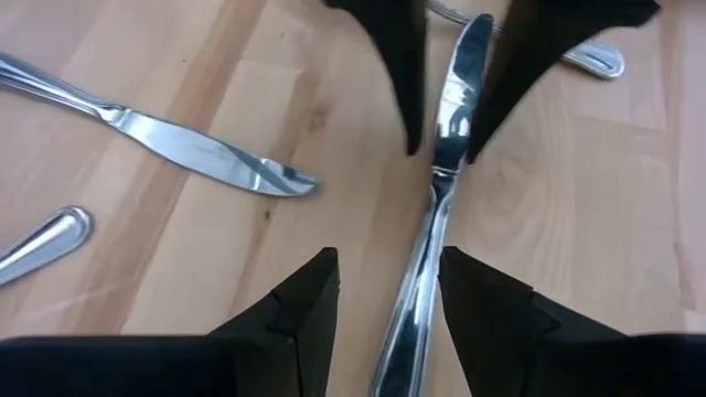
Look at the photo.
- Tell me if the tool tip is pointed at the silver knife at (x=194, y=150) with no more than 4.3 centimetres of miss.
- no
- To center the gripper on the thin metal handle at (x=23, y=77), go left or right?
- left
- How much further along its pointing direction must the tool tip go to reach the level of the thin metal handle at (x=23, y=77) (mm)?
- 111 millimetres
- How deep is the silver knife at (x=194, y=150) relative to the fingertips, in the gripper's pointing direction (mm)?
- 83 millimetres
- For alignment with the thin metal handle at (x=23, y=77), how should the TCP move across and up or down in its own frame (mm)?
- left by 194 millimetres, then up by 50 millimetres
